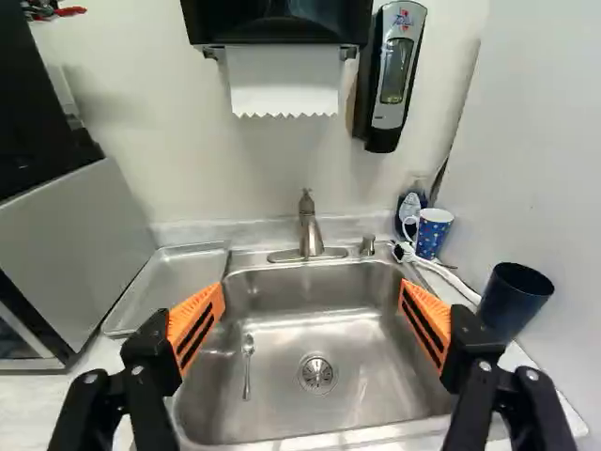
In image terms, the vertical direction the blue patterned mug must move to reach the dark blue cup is down.
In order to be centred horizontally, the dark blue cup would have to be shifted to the left.
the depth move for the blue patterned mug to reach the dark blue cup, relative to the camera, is closer
